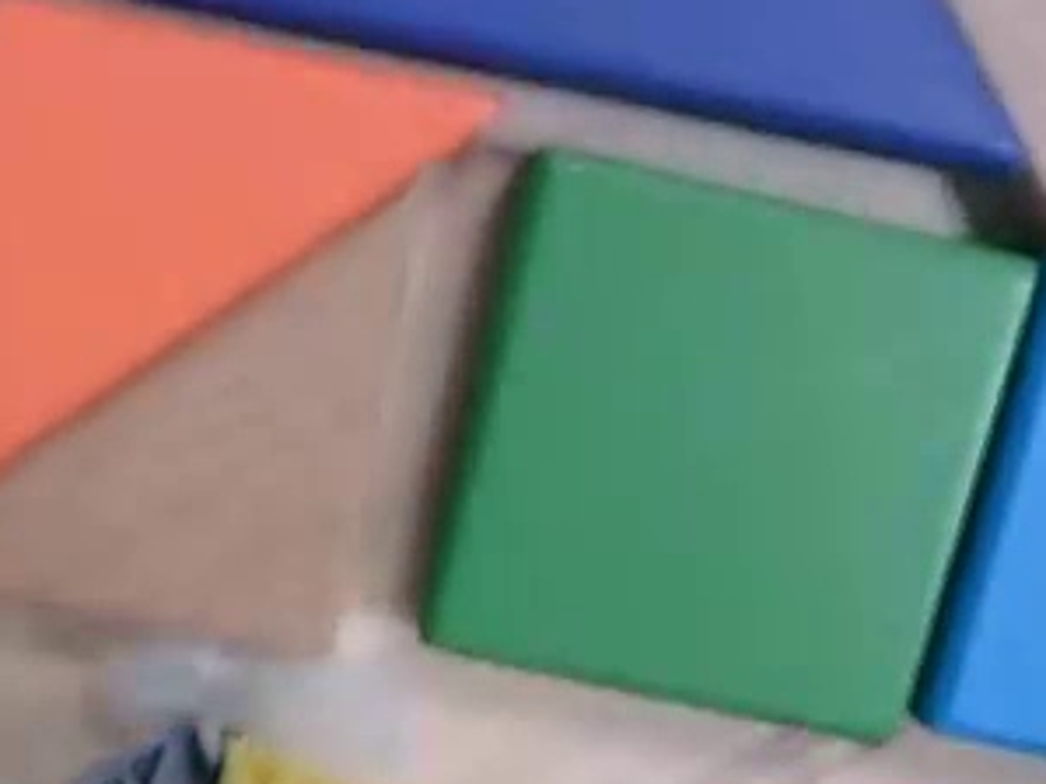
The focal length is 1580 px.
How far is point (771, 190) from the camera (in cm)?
11.3
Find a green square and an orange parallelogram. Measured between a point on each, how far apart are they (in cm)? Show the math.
Green square: at (736, 390), depth ≈ 10.8 cm
Orange parallelogram: at (68, 180), depth ≈ 10.6 cm
Offset across the image ≈ 4.7 cm
Depth offset = 10.8 − 10.6 = 0.2 cm
Total distance = √(offset across the image² + depth offset²) = √(4.7² + 0.2²) = 4.7 cm
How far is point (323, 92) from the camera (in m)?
0.104
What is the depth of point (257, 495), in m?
0.112
